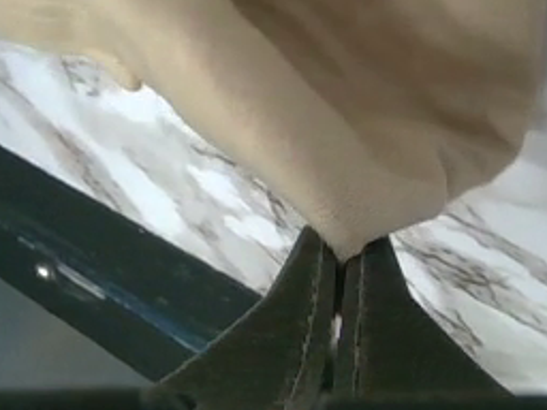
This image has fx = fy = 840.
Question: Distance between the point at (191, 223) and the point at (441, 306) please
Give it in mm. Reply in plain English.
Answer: Around 109 mm.

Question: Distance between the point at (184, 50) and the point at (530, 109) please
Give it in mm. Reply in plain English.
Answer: Around 70 mm.

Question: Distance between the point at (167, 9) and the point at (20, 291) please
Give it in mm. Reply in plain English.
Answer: Around 375 mm.

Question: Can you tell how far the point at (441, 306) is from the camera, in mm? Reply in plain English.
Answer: Depth: 238 mm.

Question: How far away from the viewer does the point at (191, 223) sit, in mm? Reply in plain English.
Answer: Maybe 312 mm.

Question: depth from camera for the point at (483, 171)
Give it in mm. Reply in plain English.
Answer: It's about 171 mm away.

